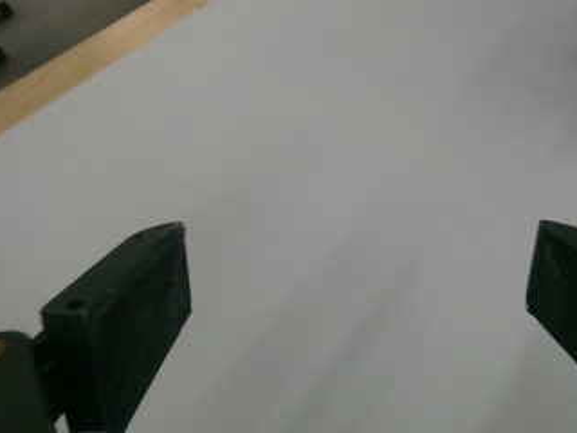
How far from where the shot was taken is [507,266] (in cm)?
19.8

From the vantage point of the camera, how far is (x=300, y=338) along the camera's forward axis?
19.8 cm

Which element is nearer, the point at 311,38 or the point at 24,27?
the point at 311,38

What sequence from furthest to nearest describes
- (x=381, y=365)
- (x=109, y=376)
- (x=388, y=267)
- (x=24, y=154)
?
(x=24, y=154) > (x=388, y=267) > (x=381, y=365) > (x=109, y=376)

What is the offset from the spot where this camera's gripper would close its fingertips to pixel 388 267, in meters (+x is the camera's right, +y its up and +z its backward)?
(0.037, -0.020, -0.097)

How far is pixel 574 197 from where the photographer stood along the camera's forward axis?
213 millimetres

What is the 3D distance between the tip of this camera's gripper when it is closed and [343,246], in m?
0.11

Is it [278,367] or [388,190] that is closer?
[278,367]

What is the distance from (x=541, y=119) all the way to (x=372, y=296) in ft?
0.55

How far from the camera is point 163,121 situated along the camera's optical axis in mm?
301

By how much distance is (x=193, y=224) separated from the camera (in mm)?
246

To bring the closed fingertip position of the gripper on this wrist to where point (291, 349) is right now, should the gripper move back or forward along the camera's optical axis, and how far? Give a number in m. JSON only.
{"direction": "forward", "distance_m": 0.083}

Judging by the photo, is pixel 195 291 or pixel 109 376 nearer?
pixel 109 376

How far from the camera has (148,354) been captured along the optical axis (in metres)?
0.08

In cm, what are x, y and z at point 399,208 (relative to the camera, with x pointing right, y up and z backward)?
(6.6, 0.5, -22.8)

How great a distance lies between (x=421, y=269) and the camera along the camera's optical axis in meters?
0.21

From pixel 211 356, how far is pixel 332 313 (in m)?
0.07

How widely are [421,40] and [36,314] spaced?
0.33 m

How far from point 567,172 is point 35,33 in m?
1.83

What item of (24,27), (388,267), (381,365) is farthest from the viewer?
(24,27)

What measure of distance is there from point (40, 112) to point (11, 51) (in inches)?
58.55

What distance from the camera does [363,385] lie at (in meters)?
0.18

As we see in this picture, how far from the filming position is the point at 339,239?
8.80 inches

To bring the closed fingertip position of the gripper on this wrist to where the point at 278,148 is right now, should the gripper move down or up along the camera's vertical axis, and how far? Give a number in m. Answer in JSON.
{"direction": "up", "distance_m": 0.054}

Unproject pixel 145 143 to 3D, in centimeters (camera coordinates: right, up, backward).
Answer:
(-10.3, 5.3, -29.1)

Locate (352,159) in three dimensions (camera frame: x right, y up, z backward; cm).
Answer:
(4.2, 3.7, -25.3)

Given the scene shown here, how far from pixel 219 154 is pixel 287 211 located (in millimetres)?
71
